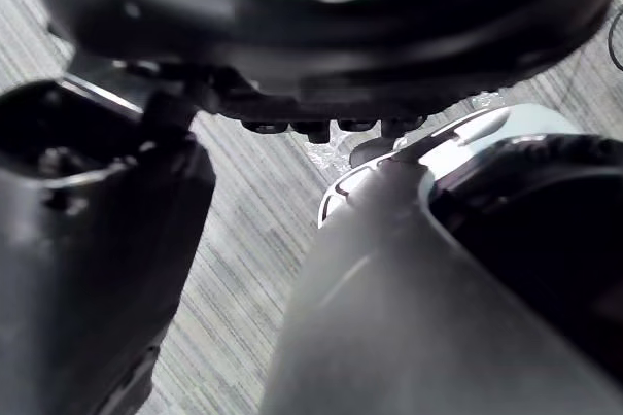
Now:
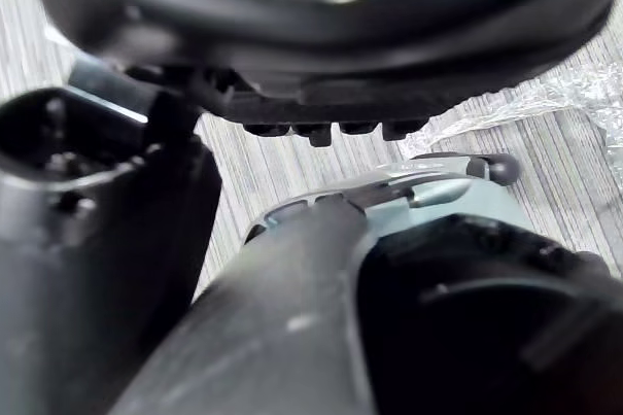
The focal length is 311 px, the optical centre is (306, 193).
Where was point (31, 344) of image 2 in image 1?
moved
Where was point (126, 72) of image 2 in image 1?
moved
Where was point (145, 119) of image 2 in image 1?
moved
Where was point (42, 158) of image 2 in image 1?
on the gripper
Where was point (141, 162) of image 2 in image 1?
on the gripper
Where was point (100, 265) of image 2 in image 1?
on the gripper
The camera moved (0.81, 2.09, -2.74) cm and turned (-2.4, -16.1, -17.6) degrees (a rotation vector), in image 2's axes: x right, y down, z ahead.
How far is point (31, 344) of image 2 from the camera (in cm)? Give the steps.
Match in image 1: it moved, so can't triangulate
Depth ≈ 4.5 cm
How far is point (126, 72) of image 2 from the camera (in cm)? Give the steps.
Match in image 1: it moved, so can't triangulate
Depth ≈ 5.0 cm
